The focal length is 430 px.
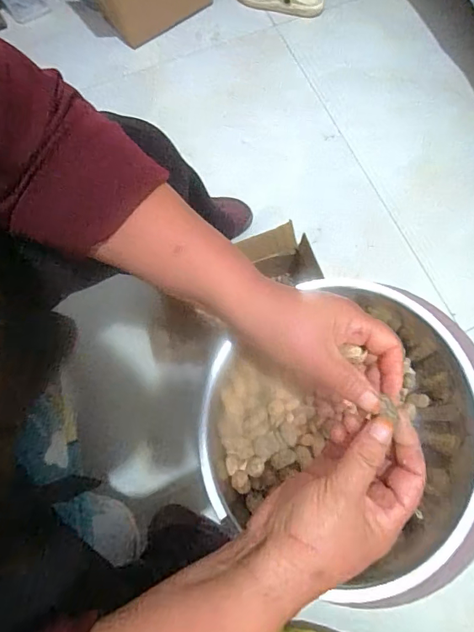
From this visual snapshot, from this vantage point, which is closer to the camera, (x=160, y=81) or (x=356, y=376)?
(x=356, y=376)

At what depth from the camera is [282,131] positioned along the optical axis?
0.859 meters

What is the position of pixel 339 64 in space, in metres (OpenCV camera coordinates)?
(0.232, -0.579, 0.869)

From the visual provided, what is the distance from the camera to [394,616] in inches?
29.17

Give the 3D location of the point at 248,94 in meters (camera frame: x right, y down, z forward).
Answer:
(0.025, -0.498, 0.881)

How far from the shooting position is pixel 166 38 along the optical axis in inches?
35.94

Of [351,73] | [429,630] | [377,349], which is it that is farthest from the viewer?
[351,73]

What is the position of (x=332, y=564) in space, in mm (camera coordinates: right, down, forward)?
(56, 133, 265)

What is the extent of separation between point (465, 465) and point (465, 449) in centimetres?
1.6

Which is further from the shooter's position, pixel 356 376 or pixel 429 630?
pixel 429 630

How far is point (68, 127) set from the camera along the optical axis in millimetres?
292

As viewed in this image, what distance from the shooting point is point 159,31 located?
0.902 meters

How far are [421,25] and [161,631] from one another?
1131mm

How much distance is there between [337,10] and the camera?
0.873 meters

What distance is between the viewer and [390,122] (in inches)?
32.73

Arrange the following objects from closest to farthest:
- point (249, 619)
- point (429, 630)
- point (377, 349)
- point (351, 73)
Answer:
point (249, 619), point (377, 349), point (429, 630), point (351, 73)

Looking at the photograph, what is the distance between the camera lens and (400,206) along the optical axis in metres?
0.822

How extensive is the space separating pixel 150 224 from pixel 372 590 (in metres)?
0.325

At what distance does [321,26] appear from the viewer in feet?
2.853

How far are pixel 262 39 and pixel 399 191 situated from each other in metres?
0.482

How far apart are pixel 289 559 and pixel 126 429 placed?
556mm

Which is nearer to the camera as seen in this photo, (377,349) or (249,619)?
(249,619)

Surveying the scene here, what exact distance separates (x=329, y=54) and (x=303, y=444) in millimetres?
860
